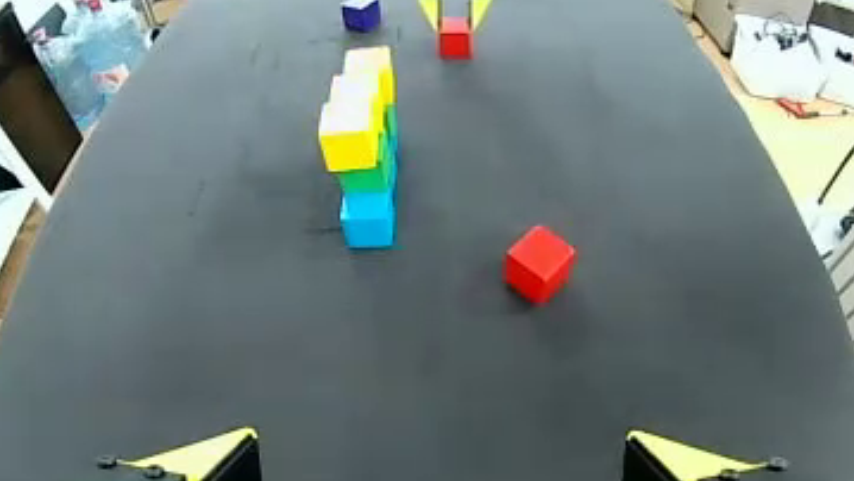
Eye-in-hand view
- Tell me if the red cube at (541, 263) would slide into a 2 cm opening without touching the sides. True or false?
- False
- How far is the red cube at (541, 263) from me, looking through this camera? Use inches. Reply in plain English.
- The camera sees the red cube at (541, 263) at a depth of 11.5 in.
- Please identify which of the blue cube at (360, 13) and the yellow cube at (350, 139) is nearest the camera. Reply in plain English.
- Measured from the camera, the closer of the blue cube at (360, 13) and the yellow cube at (350, 139) is the yellow cube.
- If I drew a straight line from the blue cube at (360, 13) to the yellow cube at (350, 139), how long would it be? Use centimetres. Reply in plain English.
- The actual distance between the blue cube at (360, 13) and the yellow cube at (350, 139) is close to 28.9 cm.
